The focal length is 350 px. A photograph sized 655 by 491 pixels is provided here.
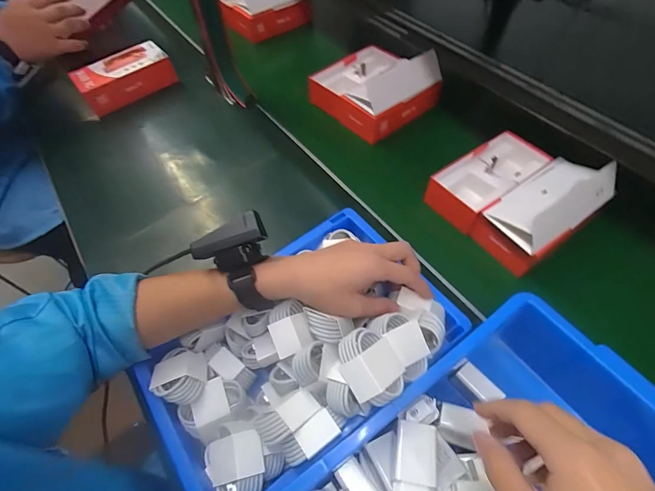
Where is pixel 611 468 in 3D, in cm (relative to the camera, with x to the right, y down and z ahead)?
(14.0, 11.0, 17.2)

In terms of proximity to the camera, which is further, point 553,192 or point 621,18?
point 621,18

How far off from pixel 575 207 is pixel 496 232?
3.74 inches

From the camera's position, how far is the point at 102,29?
0.77 metres

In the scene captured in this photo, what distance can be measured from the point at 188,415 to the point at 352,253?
232mm

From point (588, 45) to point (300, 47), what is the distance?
2.961ft

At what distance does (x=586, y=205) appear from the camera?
0.45 metres

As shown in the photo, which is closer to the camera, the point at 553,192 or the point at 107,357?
the point at 107,357

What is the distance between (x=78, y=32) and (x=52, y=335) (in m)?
0.75

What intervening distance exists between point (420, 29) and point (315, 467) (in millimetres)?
983

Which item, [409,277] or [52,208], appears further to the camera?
[52,208]

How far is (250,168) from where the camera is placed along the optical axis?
0.60 metres

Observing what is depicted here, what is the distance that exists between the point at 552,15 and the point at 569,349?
1179 millimetres

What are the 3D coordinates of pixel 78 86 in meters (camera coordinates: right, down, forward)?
(-0.490, -0.314, 0.689)

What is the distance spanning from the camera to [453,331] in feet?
1.21

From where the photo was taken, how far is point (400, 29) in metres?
0.90

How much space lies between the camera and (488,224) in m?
0.48

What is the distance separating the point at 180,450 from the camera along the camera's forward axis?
1.094 feet

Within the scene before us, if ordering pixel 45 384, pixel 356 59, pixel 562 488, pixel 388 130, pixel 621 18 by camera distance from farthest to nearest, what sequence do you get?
pixel 621 18 → pixel 356 59 → pixel 388 130 → pixel 45 384 → pixel 562 488

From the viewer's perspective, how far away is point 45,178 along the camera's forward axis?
2.367ft

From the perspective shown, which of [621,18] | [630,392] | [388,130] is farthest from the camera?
[621,18]

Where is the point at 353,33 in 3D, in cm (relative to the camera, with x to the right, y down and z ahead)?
(6.5, -53.8, 88.7)

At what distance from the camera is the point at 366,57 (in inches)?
28.76
